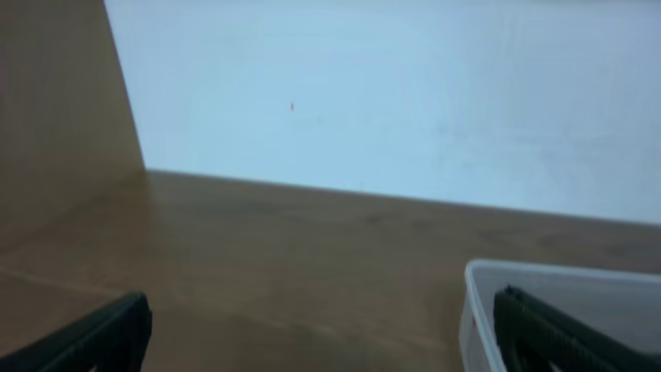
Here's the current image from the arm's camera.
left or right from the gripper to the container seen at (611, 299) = Right
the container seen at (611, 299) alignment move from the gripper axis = Right 28.9 cm and down 18.3 cm
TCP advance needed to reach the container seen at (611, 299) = 18.8 cm
